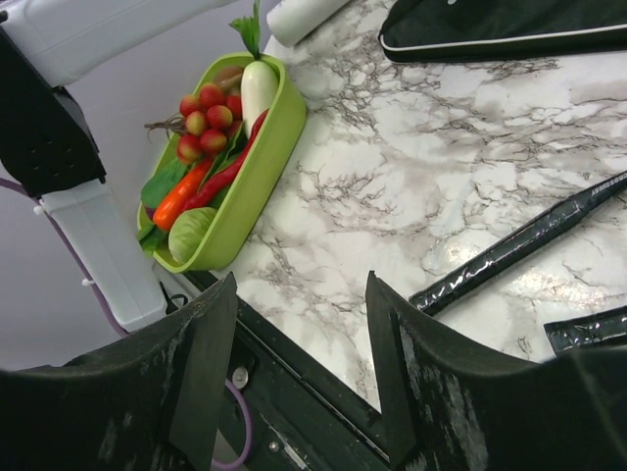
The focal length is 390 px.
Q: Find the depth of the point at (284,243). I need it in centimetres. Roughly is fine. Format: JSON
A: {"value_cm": 54}
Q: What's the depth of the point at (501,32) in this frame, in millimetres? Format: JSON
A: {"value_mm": 395}
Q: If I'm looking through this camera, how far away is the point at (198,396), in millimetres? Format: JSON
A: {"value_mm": 101}
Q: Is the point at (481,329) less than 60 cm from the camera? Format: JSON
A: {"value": true}
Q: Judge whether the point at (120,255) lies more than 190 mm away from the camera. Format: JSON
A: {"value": true}
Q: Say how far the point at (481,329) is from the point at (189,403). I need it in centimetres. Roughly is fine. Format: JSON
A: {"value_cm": 31}
